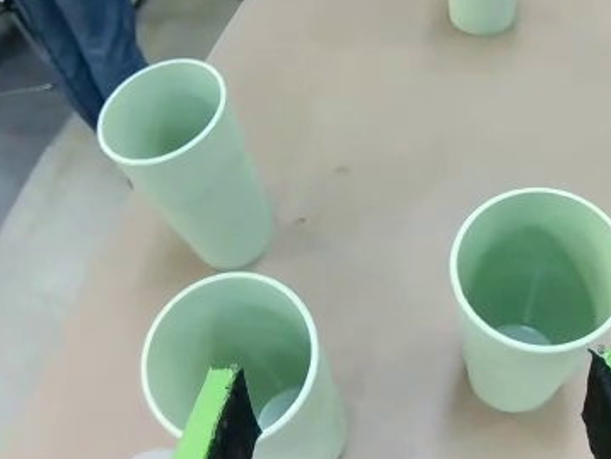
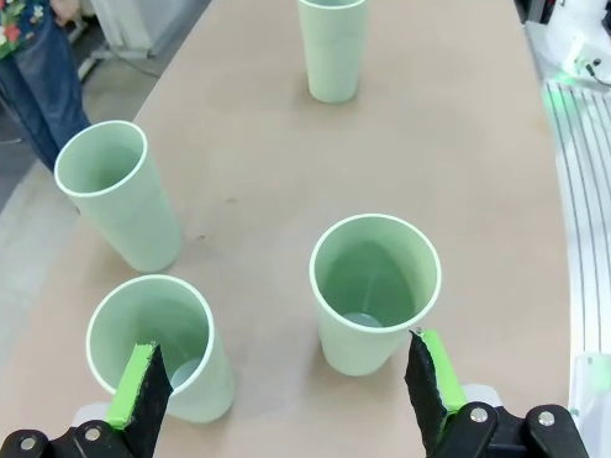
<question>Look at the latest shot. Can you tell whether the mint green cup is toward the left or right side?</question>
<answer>left</answer>
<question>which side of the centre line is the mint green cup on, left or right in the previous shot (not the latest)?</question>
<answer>left</answer>
